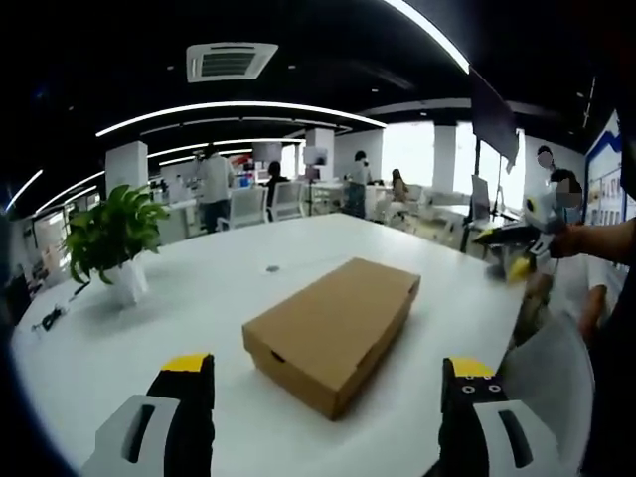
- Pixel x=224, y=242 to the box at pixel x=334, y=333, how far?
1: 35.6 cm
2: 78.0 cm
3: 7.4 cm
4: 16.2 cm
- 2
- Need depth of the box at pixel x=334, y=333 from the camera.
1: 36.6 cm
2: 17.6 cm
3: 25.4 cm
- 3
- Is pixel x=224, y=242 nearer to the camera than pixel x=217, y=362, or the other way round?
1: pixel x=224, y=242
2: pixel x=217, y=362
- 2
